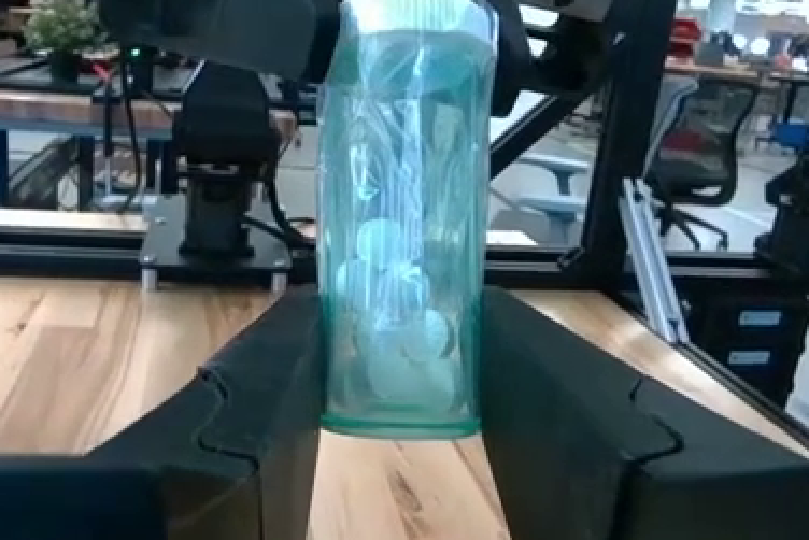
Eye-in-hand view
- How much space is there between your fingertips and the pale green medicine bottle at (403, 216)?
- About 0.019 m.
